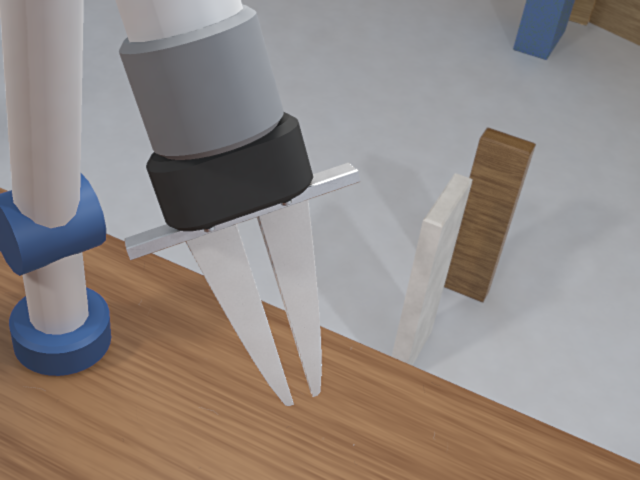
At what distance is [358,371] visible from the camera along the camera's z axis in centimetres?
74.4

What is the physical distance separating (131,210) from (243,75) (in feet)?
5.99

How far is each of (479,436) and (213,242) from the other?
1.345 feet

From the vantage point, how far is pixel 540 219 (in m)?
2.24

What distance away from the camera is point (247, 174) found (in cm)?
34.9

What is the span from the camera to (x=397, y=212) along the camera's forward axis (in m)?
2.20

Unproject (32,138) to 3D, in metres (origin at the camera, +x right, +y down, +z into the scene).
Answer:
(-0.185, -0.065, 0.552)

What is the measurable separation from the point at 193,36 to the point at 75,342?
43.3cm

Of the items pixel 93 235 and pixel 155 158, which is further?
pixel 93 235

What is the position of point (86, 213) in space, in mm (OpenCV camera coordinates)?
(-172, -20, 635)

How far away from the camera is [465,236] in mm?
1890

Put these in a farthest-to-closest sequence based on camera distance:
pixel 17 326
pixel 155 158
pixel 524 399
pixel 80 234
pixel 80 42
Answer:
pixel 524 399, pixel 17 326, pixel 80 234, pixel 80 42, pixel 155 158

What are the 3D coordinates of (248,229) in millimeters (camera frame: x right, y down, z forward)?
(-174, -26, 2093)

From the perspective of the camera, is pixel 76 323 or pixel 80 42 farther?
pixel 76 323

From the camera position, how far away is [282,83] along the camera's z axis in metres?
2.63

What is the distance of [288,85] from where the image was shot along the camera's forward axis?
2.63m

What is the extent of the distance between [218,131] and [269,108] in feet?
0.08

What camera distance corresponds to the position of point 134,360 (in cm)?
72.8

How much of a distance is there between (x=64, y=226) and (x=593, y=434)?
54.17 inches

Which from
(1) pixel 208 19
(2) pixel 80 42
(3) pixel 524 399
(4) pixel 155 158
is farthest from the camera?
(3) pixel 524 399

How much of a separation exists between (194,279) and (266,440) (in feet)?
0.64

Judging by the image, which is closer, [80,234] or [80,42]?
[80,42]

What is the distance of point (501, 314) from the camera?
1956 millimetres
